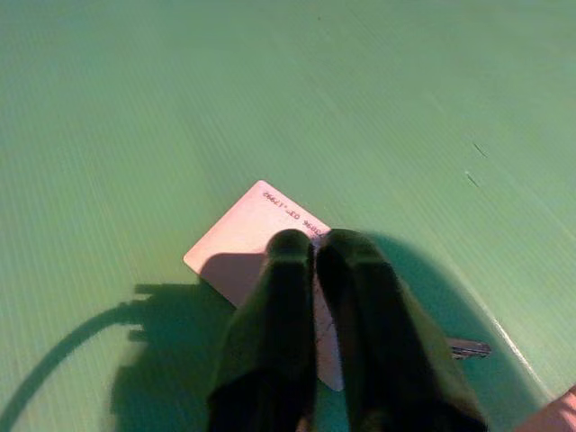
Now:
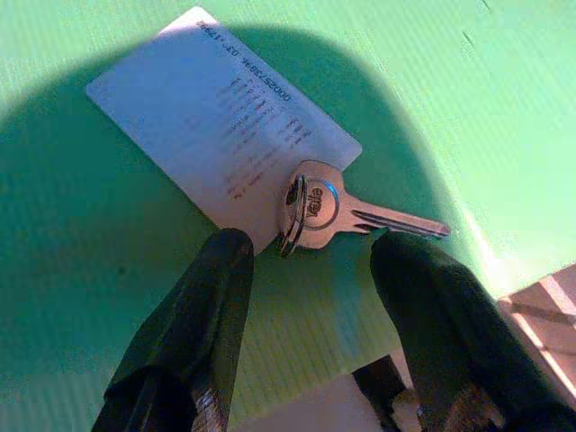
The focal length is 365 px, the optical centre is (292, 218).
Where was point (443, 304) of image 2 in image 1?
on the gripper
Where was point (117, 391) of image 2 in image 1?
on the gripper
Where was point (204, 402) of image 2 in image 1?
on the gripper
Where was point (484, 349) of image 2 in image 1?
on the gripper
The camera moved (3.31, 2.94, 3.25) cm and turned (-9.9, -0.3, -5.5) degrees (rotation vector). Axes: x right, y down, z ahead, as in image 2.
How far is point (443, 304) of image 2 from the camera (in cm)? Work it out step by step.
Same point in image 1: it moves with the camera, so can't triangulate
Depth by eye ≈ 6.8 cm
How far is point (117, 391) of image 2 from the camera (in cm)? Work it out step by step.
Same point in image 1: it moves with the camera, so can't triangulate
Depth by eye ≈ 5.9 cm
